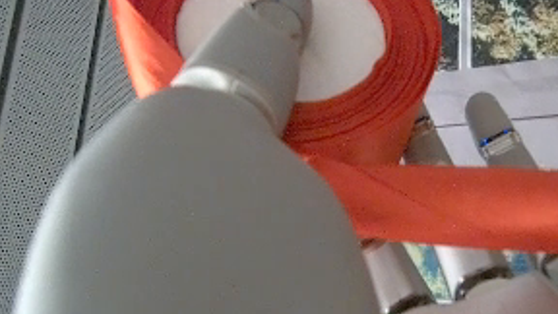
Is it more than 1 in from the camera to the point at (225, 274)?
yes
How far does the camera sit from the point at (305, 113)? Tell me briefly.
Estimated at 4.5 in.
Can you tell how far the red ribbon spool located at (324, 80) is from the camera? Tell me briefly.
About 4.7 in.
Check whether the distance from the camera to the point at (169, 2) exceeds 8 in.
no
